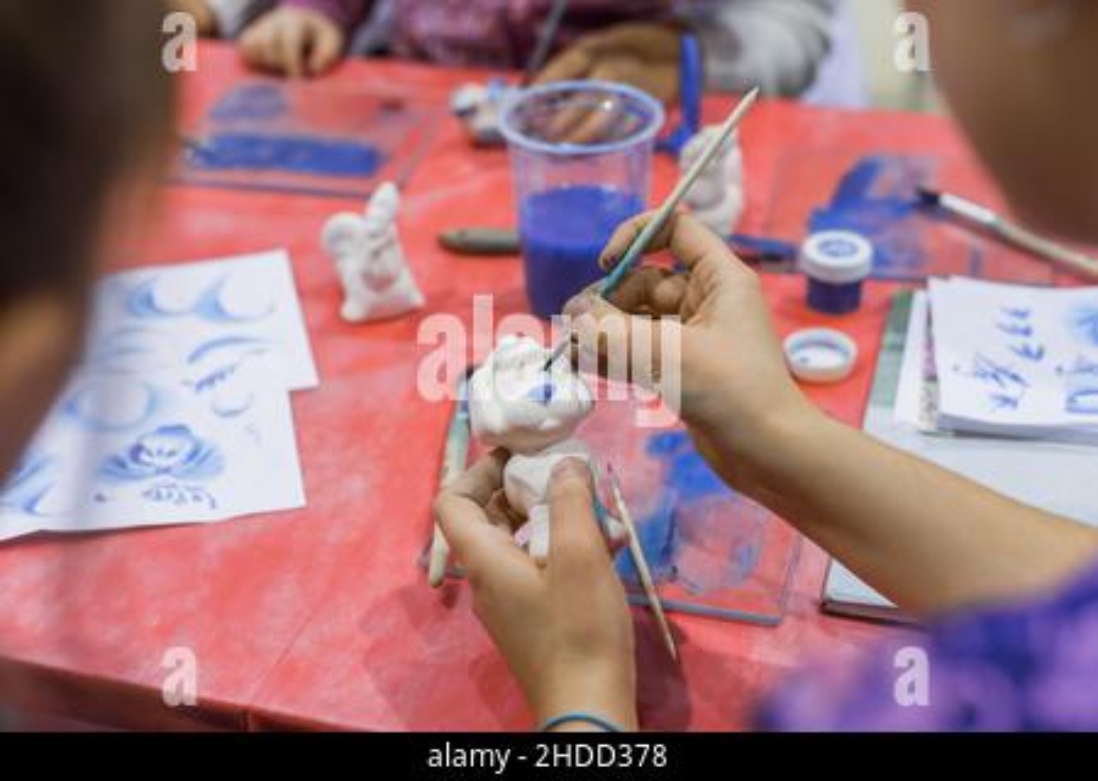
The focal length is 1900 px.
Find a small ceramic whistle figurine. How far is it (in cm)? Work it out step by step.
Pixel: (530, 430)
Endpoints: (513, 338), (547, 555)
Span in the image = sqrt((547 - 513)^2 + (555 - 338)^2) = 220 px
True span ≈ 9.3 cm
Distance = focal length * true span / span in the image = 1900 * 9.3 / 220 = 80.3 cm
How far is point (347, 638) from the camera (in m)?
0.790
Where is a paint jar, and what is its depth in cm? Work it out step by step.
Pixel: (577, 179)
Endpoints: (545, 316), (596, 81)
Span in the image = sqrt((596 - 545)^2 + (316 - 81)^2) = 240 px
True span ≈ 12.1 cm
Distance = focal length * true span / span in the image = 1900 * 12.1 / 240 = 95.8 cm
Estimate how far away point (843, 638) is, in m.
0.782
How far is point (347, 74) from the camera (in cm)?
125.3
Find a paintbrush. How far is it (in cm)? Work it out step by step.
Pixel: (664, 211)
Endpoints: (545, 369), (757, 89)
Span in the image = sqrt((757 - 545)^2 + (369 - 89)^2) = 351 px
True span ≈ 15.2 cm
Distance = focal length * true span / span in the image = 1900 * 15.2 / 351 = 82.3 cm
